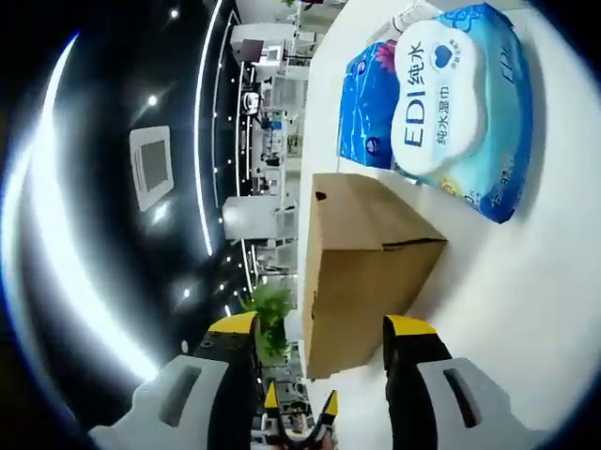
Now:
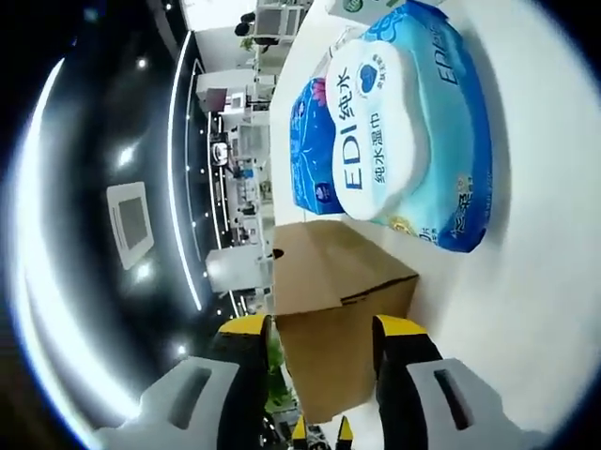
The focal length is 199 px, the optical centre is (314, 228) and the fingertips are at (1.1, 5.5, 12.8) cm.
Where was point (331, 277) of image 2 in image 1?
[371, 223]
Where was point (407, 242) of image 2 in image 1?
[442, 206]
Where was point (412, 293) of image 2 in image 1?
[437, 258]
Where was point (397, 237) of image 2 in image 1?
[433, 201]
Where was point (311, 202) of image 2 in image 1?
[358, 154]
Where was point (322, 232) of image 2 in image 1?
[360, 184]
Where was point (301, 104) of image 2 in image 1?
[362, 63]
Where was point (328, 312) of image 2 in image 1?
[366, 254]
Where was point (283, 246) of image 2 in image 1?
[325, 190]
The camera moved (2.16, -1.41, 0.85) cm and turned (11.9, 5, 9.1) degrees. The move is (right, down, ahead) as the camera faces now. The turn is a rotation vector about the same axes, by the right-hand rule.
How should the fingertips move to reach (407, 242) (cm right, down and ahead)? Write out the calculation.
In image 1: (442, 206)
Lens distortion: too large to triangulate
Depth ≈ 15.3 cm
Right of the camera ≈ 7.7 cm
Down from the camera ≈ 1.1 cm
From the fingertips = (right, down, depth) - fingertips = (7.7, 1.1, 15.3) - (1.1, 5.5, 12.8) = (6.6, -4.4, 2.5) cm
Is that point where the fingertips would close? no
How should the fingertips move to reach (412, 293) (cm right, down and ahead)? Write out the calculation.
In image 1: (437, 258)
Lens distortion: too large to triangulate
Depth ≈ 14.7 cm
Right of the camera ≈ 8.3 cm
Down from the camera ≈ 5.5 cm
From the fingertips = (right, down, depth) - fingertips = (8.3, 5.5, 14.7) - (1.1, 5.5, 12.8) = (7.2, 0.0, 1.9) cm
Is that point where the fingertips would close? no
